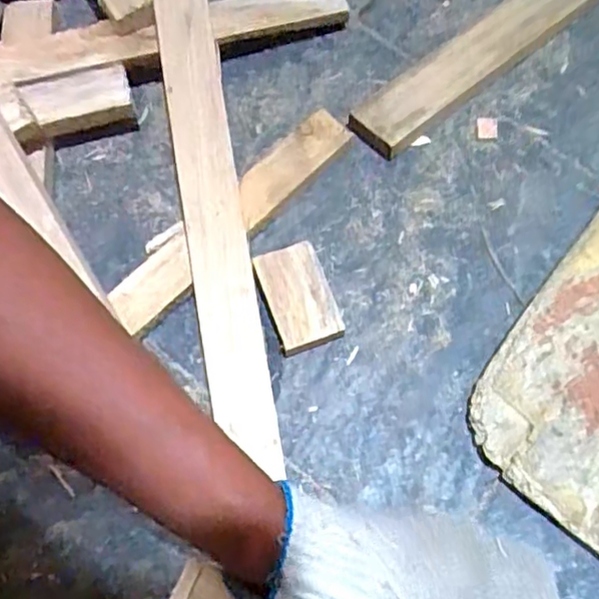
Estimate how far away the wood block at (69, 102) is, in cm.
47.7
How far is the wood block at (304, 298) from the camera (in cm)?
43.8
